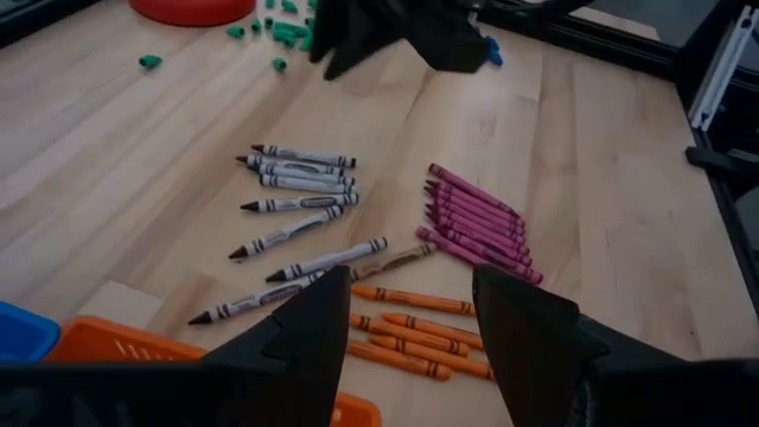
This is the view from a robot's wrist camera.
**Which side, right or left, should the arm veer to deliberately nudge the orange basket at [96, 339]?**
left

**Answer true or false: in the wrist camera view, the gripper is to the right of the grey crayon at [297, 271].**
true

**Which half of the photo could be discarded by mistake without losing the part of the orange basket at [96, 339], right or left?**
right

**Suppose someone pokes the blue bin at [30, 332] so it slides left in the picture; does it go toward the centre or away from the centre of the frame?**
away from the centre

